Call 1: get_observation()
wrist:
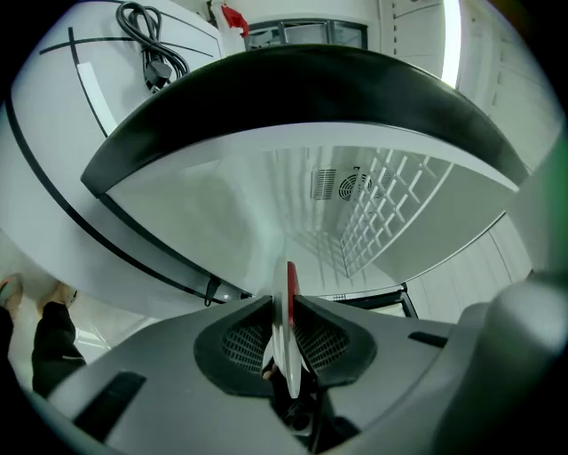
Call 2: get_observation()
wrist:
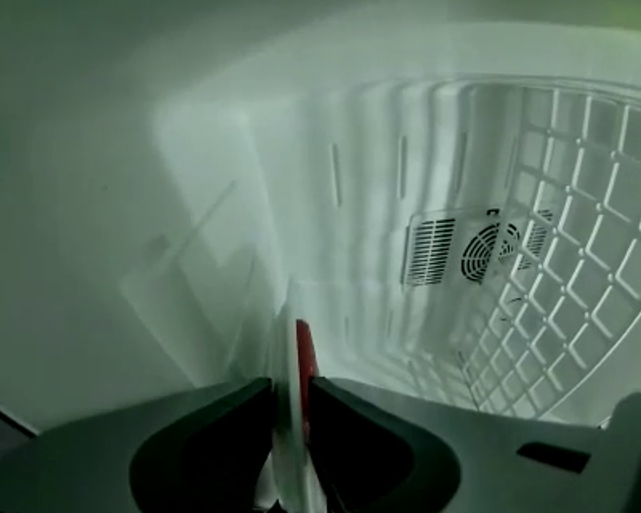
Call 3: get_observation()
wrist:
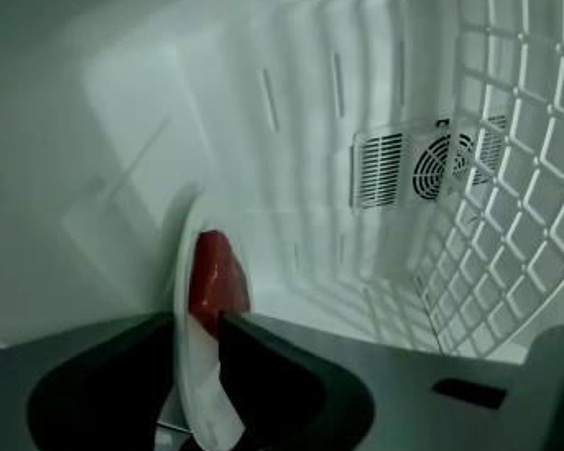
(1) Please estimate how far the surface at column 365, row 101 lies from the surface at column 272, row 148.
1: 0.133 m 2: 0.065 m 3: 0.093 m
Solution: 3
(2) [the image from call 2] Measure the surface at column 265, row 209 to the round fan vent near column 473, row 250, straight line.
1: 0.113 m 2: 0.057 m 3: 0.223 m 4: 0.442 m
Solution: 3
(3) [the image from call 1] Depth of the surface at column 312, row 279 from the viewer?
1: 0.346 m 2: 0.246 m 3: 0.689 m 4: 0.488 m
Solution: 1
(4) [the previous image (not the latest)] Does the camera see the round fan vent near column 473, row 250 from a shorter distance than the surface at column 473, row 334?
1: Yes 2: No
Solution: 1
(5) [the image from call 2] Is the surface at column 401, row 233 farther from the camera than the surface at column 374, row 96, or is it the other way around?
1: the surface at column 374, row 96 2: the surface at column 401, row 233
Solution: 2
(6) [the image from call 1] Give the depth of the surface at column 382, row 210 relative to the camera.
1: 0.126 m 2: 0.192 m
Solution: 2
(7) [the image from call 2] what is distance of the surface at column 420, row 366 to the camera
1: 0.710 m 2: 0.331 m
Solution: 2
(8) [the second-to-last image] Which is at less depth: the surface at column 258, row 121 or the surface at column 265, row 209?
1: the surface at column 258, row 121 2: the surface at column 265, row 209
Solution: 1
